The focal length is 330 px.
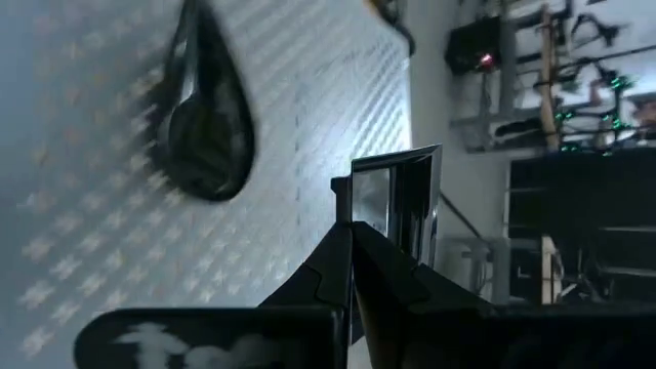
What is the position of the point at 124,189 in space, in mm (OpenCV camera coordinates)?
(-85, 2, 139)

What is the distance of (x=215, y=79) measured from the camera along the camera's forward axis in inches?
5.93

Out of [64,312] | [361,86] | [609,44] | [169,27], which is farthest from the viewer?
[609,44]

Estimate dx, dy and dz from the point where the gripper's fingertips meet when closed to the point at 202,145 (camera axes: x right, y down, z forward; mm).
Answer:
(-67, -37, 44)

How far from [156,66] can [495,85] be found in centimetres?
341.6

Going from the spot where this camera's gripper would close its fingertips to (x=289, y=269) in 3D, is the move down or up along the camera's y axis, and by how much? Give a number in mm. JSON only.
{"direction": "down", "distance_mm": 34}

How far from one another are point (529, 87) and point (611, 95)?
0.670 m

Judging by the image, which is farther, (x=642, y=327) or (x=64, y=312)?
(x=64, y=312)

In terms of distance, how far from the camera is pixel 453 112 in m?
3.067

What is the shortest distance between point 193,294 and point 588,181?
435.1 centimetres

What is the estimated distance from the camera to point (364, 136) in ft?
0.925

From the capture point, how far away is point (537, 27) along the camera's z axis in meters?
3.044

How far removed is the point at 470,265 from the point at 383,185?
117.76 inches

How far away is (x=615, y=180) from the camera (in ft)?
10.919

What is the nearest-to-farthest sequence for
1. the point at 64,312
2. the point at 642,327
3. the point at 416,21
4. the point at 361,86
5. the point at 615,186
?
the point at 642,327 < the point at 64,312 < the point at 361,86 < the point at 416,21 < the point at 615,186

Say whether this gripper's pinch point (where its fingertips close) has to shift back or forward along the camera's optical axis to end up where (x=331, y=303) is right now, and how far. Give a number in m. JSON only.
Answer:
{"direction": "back", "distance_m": 0.051}

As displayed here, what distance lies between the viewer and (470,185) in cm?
323.8

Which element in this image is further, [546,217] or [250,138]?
[546,217]

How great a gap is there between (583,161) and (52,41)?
4.444 meters

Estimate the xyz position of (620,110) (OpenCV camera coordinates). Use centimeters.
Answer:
(258.4, -65.4, 288.6)

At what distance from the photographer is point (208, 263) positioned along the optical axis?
167mm

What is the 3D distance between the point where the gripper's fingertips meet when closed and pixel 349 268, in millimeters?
36

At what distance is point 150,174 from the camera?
0.481ft

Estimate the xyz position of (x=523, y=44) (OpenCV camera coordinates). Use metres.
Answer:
(1.853, -1.318, 3.096)

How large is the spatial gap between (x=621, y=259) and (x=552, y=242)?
1.460m

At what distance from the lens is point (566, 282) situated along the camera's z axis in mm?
2533

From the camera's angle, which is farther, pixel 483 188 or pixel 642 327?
pixel 483 188
